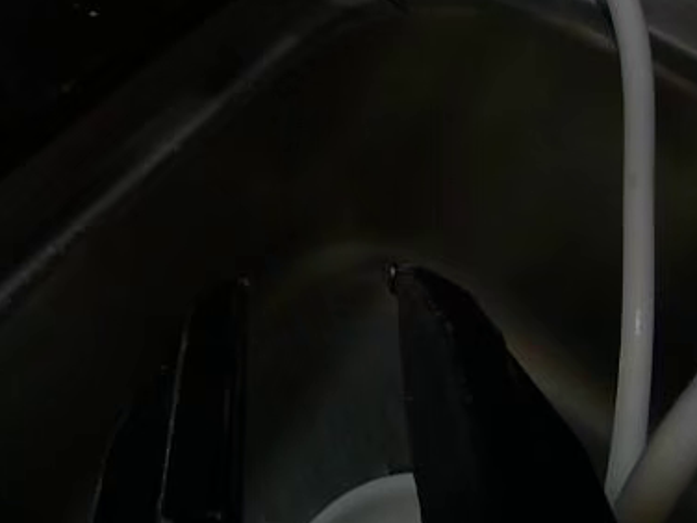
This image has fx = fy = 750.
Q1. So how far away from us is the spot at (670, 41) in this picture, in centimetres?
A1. around 25.5 centimetres

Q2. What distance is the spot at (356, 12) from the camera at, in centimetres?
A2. around 23.6 centimetres

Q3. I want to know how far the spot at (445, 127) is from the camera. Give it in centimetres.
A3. around 29.5 centimetres

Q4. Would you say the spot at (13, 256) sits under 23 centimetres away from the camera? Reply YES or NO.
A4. YES

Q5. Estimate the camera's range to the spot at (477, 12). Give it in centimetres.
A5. around 25.6 centimetres

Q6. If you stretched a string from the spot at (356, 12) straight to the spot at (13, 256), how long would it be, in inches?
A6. around 5.2 inches

